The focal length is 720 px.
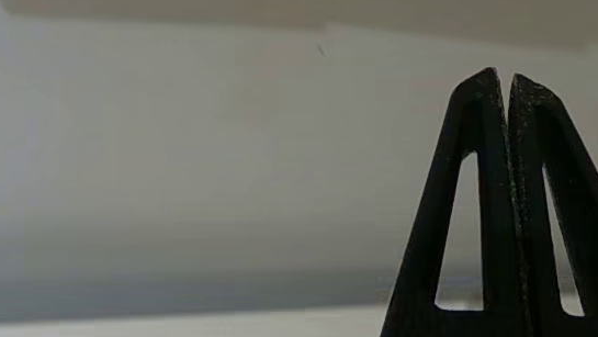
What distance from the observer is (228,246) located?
1.032ft

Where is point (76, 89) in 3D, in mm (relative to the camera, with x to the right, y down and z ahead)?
(-67, -25, 239)

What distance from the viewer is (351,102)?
24.6 cm

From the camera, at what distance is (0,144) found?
10.19 inches

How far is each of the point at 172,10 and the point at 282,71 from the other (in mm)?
40

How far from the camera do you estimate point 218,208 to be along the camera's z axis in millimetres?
292

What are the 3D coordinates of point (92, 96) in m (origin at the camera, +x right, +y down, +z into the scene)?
(-0.063, -0.024, 0.242)

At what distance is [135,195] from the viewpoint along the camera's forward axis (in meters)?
0.285

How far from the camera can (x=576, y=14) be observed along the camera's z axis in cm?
21.5

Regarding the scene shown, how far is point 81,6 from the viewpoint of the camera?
21.3cm

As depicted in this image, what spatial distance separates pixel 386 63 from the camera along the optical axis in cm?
23.1

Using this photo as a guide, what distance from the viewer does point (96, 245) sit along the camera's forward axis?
308 mm

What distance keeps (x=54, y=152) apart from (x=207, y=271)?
0.309ft

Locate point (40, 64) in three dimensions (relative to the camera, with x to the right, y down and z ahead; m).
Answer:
(-0.075, -0.032, 0.230)

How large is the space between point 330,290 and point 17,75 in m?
0.163

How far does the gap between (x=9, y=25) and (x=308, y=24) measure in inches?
3.28
